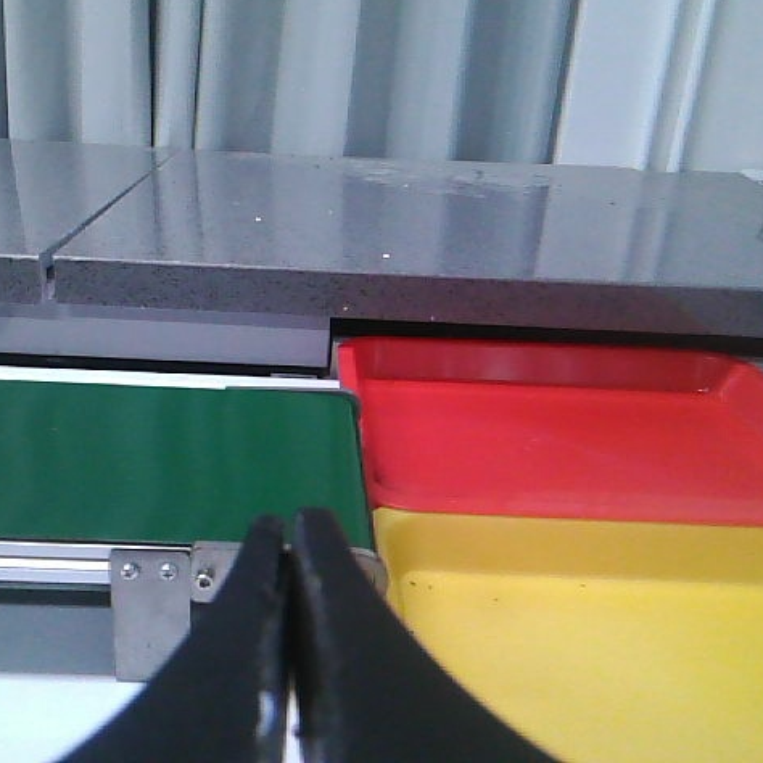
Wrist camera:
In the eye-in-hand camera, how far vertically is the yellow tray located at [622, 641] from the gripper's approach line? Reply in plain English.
In the gripper frame, the yellow tray located at [622, 641]'s up/down displacement from the approach line is 18.7 cm down.

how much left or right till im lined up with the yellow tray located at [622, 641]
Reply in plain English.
The side-to-side move that centers the gripper on the yellow tray located at [622, 641] is 15.4 cm to the right.

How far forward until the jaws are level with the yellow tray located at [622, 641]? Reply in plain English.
The along-axis distance from the fingertips to the yellow tray located at [622, 641] works out to 21.0 cm.

